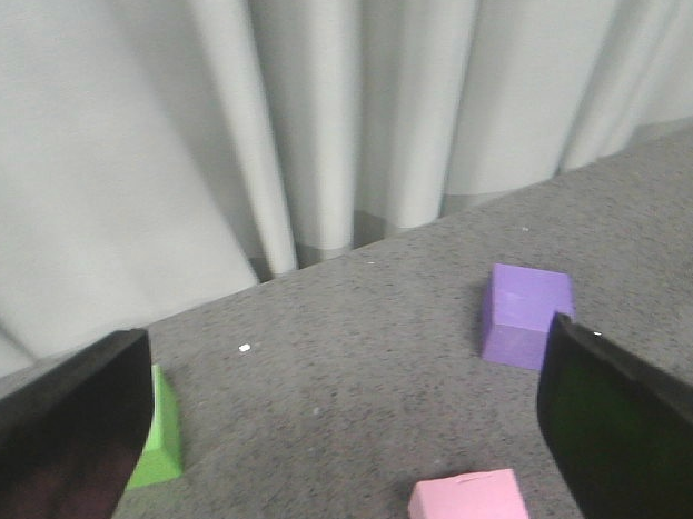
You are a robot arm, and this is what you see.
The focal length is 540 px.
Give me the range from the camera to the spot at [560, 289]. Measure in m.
0.438
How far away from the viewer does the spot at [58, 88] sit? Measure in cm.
30.4
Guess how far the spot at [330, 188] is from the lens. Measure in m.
0.480
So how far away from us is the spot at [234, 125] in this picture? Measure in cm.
37.4
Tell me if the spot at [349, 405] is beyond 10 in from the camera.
yes
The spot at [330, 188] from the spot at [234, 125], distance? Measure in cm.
12.7
